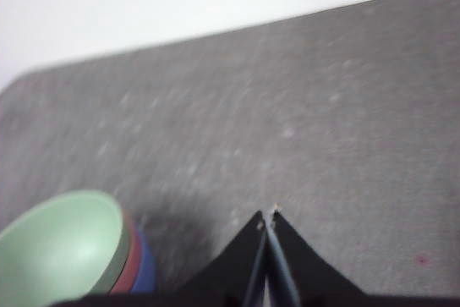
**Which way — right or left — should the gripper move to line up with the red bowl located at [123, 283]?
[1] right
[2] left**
[2]

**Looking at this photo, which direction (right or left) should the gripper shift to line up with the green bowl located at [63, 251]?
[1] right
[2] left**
[2]

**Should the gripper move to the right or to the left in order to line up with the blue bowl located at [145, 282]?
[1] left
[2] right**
[1]

